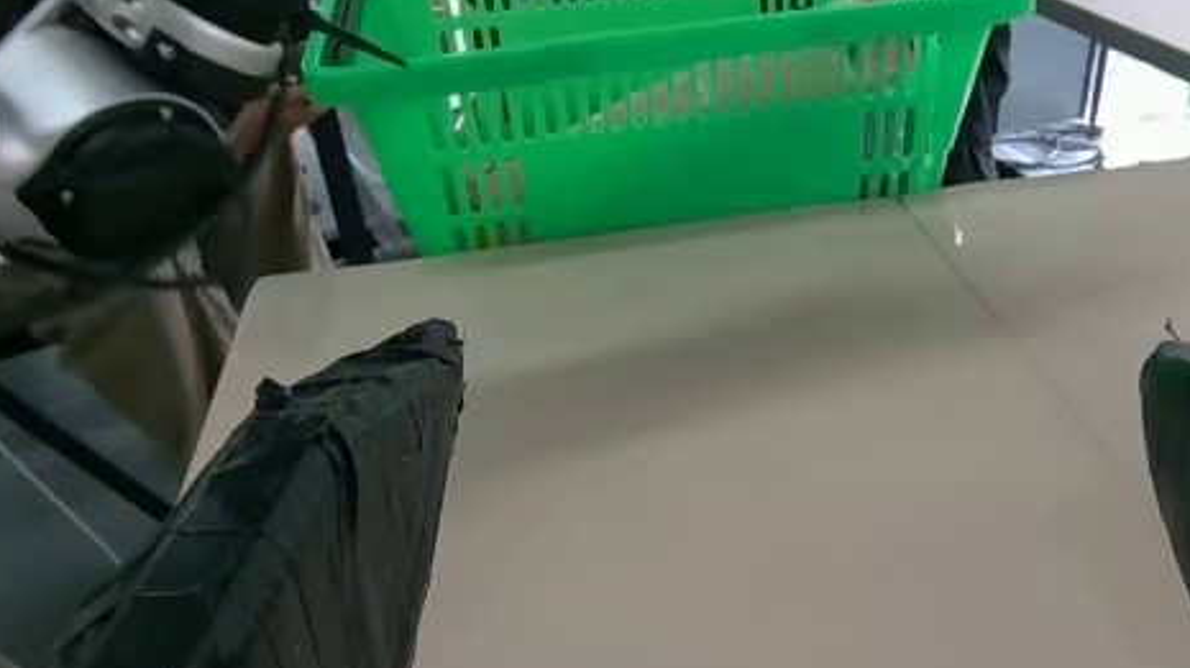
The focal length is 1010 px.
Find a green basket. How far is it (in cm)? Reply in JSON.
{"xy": [633, 67], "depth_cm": 53.1}
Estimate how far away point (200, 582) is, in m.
0.058
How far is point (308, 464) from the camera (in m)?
0.069
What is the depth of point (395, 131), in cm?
53.2
